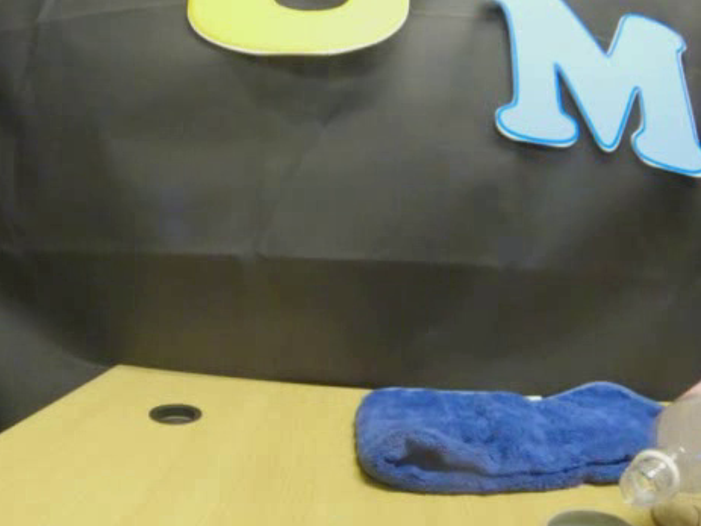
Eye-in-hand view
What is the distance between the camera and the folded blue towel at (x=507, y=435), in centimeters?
40.4 cm
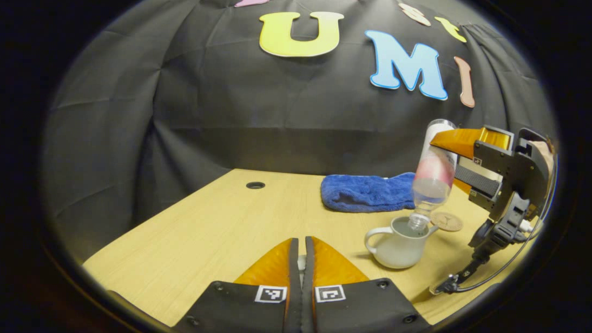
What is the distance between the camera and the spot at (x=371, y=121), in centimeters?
56.1 cm
